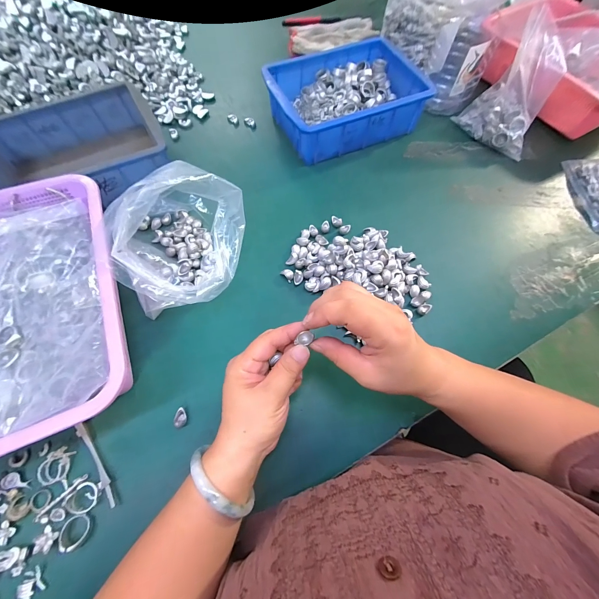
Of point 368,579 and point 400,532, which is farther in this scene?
point 400,532

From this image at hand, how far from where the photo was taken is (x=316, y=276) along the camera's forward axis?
0.36 meters

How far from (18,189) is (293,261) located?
1.140ft

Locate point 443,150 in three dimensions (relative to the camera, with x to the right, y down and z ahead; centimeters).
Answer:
(25.3, -26.1, 47.5)

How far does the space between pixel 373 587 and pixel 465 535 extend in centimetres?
6.2

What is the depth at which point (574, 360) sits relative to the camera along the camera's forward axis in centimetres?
107.7

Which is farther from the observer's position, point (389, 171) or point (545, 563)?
point (389, 171)

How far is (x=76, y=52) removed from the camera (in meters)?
0.47

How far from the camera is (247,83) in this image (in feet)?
1.84

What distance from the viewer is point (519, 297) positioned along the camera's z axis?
0.37m

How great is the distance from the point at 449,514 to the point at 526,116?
1.882 feet

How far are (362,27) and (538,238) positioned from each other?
59.4 centimetres

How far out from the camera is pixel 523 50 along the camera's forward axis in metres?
0.40

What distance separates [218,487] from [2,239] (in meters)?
0.36

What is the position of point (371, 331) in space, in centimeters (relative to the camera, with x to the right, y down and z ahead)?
(5.2, 2.3, 19.4)

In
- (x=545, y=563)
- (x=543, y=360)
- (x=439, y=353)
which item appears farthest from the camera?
(x=543, y=360)

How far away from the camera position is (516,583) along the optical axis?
0.458ft

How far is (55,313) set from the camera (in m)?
0.30

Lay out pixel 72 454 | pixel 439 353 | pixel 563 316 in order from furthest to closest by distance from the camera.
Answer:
pixel 563 316
pixel 72 454
pixel 439 353

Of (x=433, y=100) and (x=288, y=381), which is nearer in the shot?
(x=288, y=381)

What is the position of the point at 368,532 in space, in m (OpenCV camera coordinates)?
(0.047, 0.156, 0.182)

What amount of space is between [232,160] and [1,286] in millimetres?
360

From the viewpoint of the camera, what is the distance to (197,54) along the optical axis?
0.59 metres
